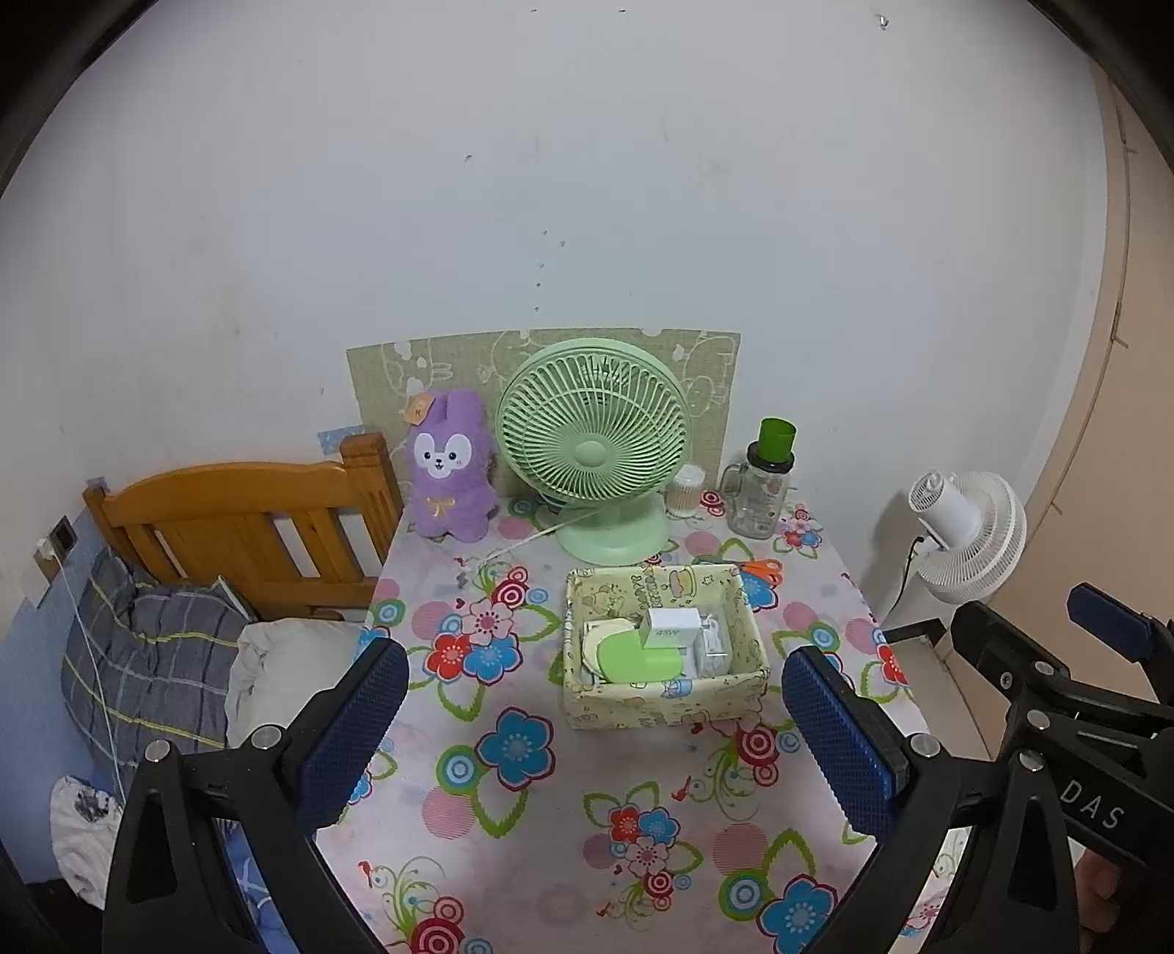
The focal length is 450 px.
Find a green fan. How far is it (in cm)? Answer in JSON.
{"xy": [593, 419], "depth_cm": 44.2}
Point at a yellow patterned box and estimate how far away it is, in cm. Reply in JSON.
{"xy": [609, 591], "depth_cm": 51.0}
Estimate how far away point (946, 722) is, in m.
1.03
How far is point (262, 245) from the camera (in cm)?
43.9
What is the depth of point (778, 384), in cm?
67.3
